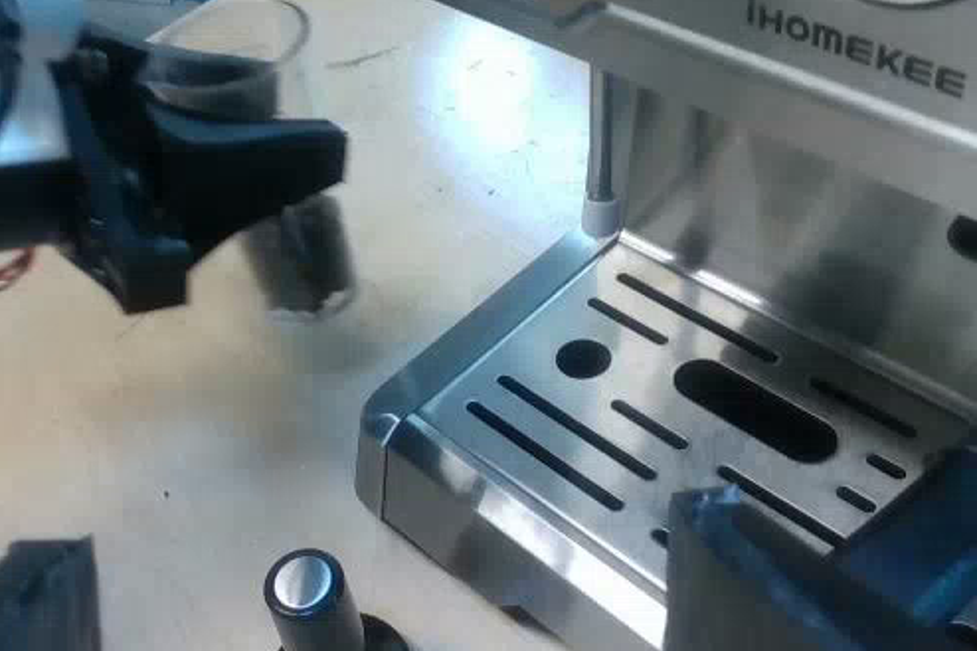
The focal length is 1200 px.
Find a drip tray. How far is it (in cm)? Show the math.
Position in the image: (641, 388)
Edge pixels: (498, 603), (786, 329)
Span in the image = √((786 − 498)² + (603 − 329)²) = 398 px
True span ≈ 13.4 cm
Distance from the camera = focal length × true span ÷ span in the image = 1200 × 13.4 ÷ 398 = 40.4 cm
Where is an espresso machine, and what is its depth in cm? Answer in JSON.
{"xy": [750, 321], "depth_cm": 41.7}
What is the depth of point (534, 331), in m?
0.430
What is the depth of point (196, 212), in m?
0.373
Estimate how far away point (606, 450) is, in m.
0.390
